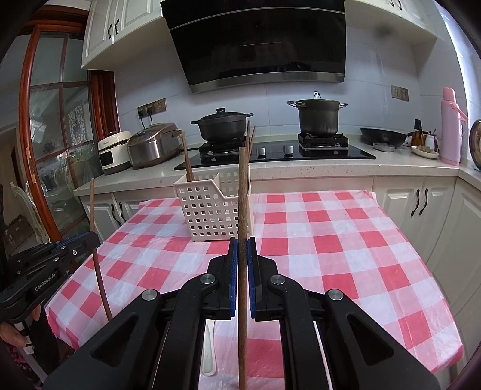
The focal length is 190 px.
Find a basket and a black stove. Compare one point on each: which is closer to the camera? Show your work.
Basket: at (209, 199), depth: about 36.5 cm
Black stove: at (309, 148), depth: about 73.8 cm
Compare the depths: 36.5 < 73.8
Closer to the camera: basket
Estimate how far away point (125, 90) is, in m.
1.071
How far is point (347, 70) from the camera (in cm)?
81.9
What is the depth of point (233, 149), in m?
0.810
